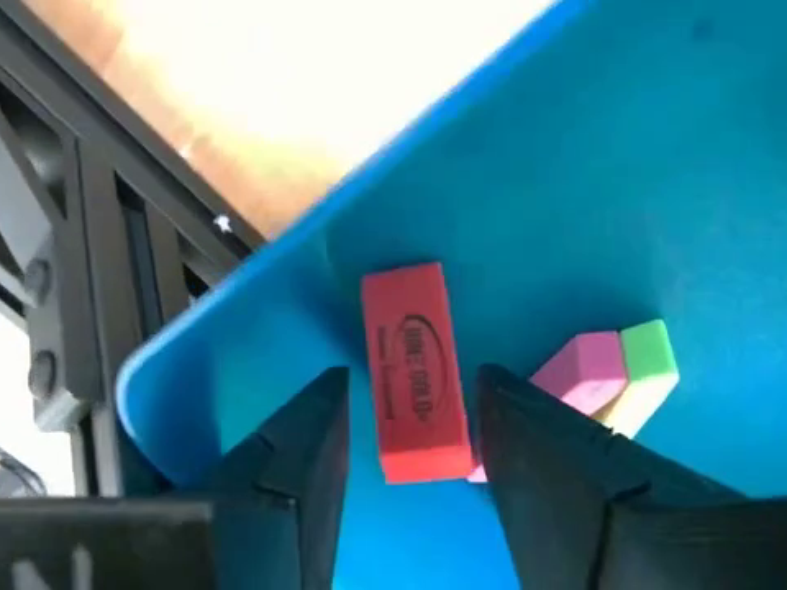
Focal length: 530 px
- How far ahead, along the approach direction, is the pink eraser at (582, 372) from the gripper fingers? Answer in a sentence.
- Ignoring sideways offset, the pink eraser at (582, 372) is ahead of the fingertips along the gripper's axis by 1.4 cm.
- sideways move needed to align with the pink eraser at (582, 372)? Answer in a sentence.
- Taken left-right from the claw, the pink eraser at (582, 372) is located 4.2 cm to the right.
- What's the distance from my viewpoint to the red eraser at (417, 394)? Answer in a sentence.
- The red eraser at (417, 394) appears at a camera distance of 11.2 cm.
